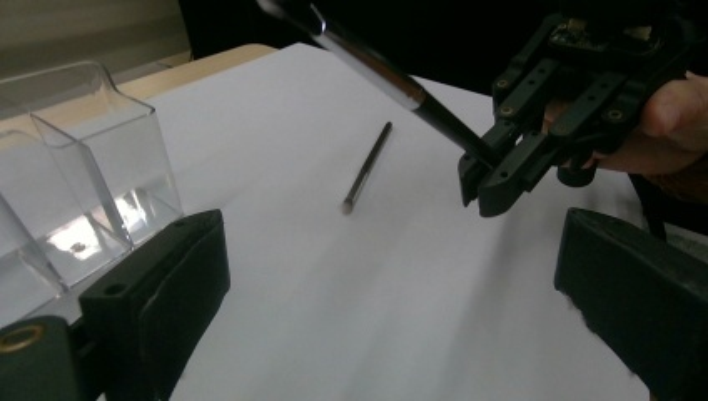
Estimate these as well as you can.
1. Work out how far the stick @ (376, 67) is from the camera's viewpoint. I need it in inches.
About 3.5 inches
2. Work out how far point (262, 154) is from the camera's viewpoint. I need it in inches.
About 13.4 inches
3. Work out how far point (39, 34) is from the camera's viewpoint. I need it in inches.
About 46.5 inches
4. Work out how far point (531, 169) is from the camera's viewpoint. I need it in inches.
About 6.3 inches
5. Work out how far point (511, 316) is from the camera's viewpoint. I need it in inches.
About 8.9 inches
